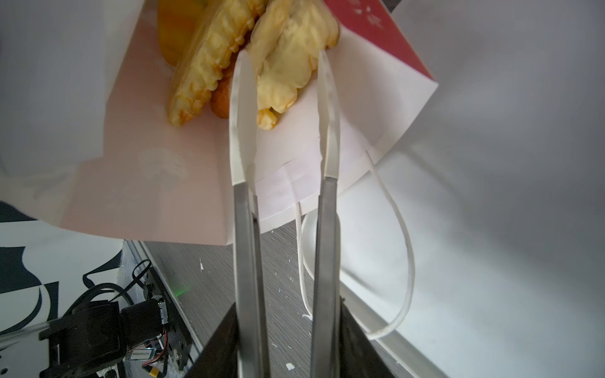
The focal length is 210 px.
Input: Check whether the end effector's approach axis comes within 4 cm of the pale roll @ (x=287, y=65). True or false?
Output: False.
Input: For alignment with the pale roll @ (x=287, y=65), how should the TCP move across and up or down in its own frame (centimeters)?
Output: Right: 0.1 cm, up: 9.5 cm.
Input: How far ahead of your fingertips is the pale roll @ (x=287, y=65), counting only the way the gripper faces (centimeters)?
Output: Approximately 11.6 cm.
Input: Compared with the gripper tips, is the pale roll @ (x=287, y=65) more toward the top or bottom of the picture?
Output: Top.
